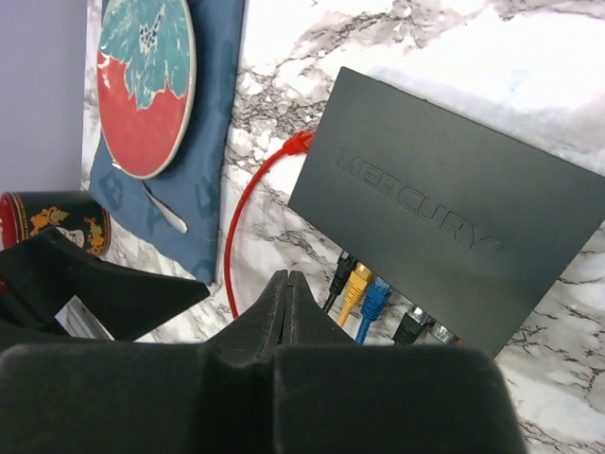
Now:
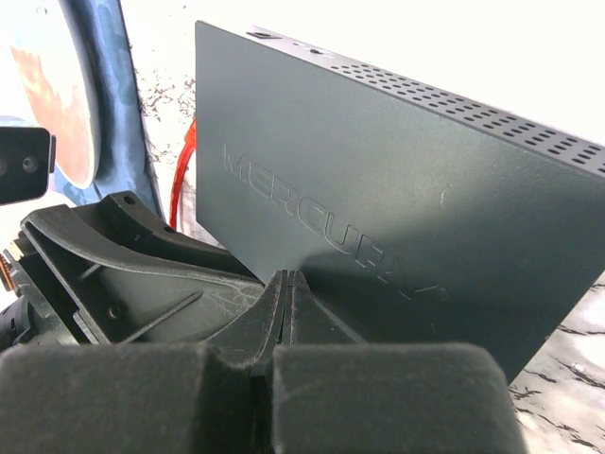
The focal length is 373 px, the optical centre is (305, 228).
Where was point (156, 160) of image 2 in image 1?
[232, 163]
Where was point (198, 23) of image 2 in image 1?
[342, 68]
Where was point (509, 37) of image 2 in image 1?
[549, 111]
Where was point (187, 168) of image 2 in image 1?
[268, 171]
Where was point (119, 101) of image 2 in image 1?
[217, 111]
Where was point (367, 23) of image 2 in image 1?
[460, 90]
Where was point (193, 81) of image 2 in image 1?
[301, 106]
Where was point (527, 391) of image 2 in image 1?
[537, 328]
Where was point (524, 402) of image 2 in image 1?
[534, 337]
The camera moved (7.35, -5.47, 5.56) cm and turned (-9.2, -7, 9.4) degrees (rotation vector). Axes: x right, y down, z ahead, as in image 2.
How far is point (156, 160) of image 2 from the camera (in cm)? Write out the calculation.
In image 1: (232, 163)
Lens distortion: small
Without the rotation = (232, 163) rotated by (9.2, 7, -9.4) degrees = (262, 111)
Disparity in x = 262 - 156 = 106 px
Pixels from centre = 262 - 305 = -43 px
Depth = (focal length * move right - pixels from centre * move ahead) / disparity = (373 * 7.35 - (-43) * 5.56) / 106 = (2741.55 - (-239.08)) / 106 = 2980.63 / 106 = 28.1 cm
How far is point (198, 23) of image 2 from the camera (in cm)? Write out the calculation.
In image 1: (342, 68)
Lens distortion: small
Without the rotation = (342, 68) rotated by (9.2, 7, -9.4) degrees = (359, -21)
Disparity in x = 359 - 198 = 161 px
Pixels from centre = 359 - 305 = 54 px
Depth = (focal length * move right - pixels from centre * move ahead) / disparity = (373 * 7.35 - 54 * 5.56) / 161 = (2741.55 - 300.24) / 161 = 2441.31 / 161 = 15.2 cm
